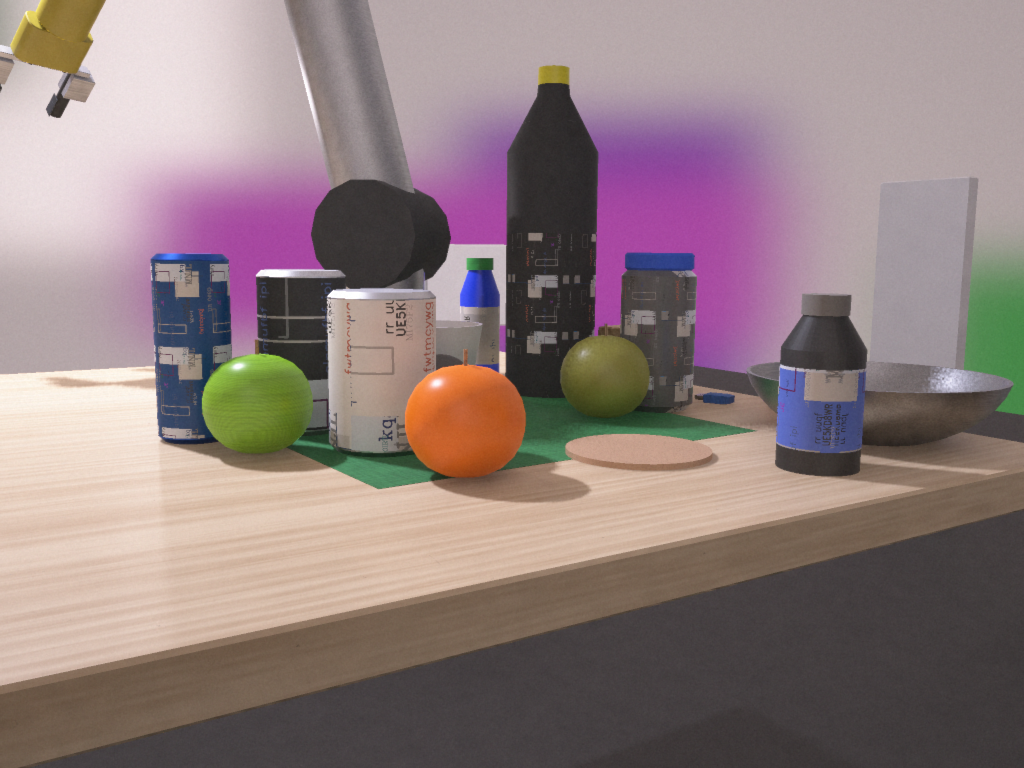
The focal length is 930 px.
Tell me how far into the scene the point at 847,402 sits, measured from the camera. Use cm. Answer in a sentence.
The depth is 58 cm.
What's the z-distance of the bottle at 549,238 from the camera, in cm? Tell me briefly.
87 cm or so.
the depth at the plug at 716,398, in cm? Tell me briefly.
Roughly 86 cm.
